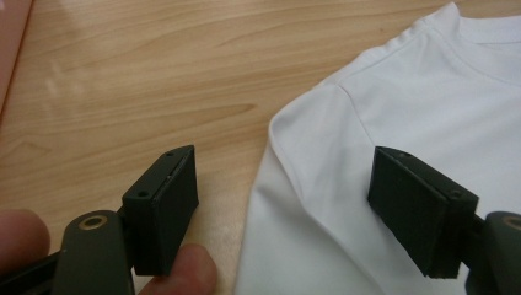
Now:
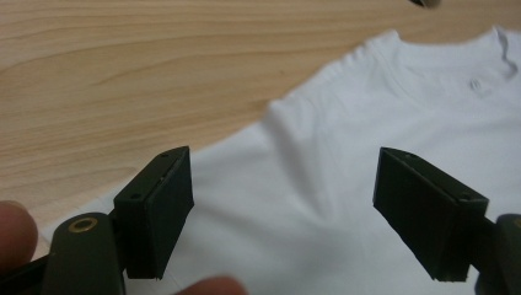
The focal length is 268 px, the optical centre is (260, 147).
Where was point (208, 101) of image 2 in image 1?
[312, 54]
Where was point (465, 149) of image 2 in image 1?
out of view
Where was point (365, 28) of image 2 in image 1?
out of view
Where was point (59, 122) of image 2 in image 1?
[191, 72]
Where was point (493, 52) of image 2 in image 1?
out of view
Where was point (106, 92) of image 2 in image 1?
[225, 51]
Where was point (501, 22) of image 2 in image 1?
out of view
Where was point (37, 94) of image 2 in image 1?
[175, 54]
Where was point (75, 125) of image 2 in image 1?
[203, 74]
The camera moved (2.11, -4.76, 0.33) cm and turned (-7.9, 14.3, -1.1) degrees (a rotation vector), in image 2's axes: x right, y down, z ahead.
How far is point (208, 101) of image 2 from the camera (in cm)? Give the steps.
Match in image 1: (312, 54)
Lens distortion: small
Without the rotation = (312, 54) rotated by (7.9, -14.3, 1.1) degrees = (248, 13)
Parallax in y = 13 − 101 = -88 px
Pixels from centre = 13 − 147 = -134 px
Depth = (focal length × move down − pixels from centre × move ahead) / parallax = (268 × (-4.76) − (-134) × 0.33) / (-88) = (-1275.68 − (-44.22)) / (-88) = -1231.46 / (-88) = 14.0 cm
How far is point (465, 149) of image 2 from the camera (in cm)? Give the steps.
Match in image 1: out of view, so can't triangulate
Depth ≈ 17.2 cm
